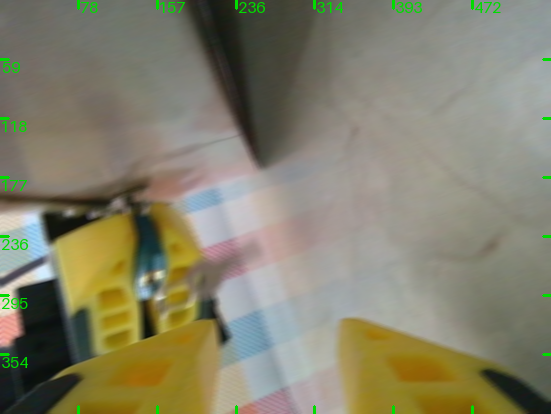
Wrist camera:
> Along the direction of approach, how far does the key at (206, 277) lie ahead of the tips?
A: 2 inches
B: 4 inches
A
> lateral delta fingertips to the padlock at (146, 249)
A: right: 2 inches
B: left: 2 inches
B
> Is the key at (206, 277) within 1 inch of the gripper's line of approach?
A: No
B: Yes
A
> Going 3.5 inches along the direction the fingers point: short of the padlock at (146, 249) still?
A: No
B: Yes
A
